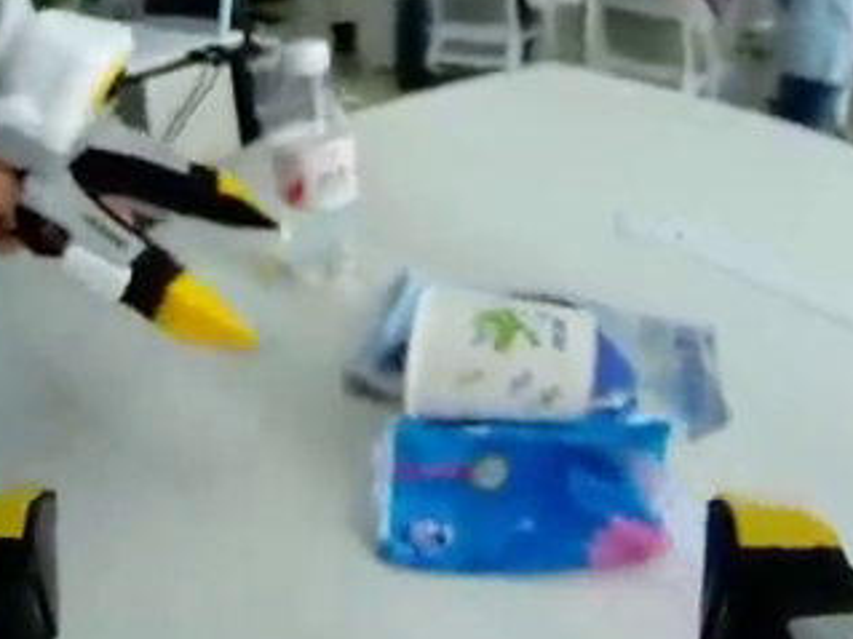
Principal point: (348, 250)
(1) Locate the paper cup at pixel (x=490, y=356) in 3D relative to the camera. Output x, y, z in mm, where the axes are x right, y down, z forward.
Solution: (50, 45, 236)
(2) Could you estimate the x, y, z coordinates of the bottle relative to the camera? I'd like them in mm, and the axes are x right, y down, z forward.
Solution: (-41, -73, 378)
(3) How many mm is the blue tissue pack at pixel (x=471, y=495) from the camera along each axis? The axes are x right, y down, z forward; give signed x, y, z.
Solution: (46, 113, 243)
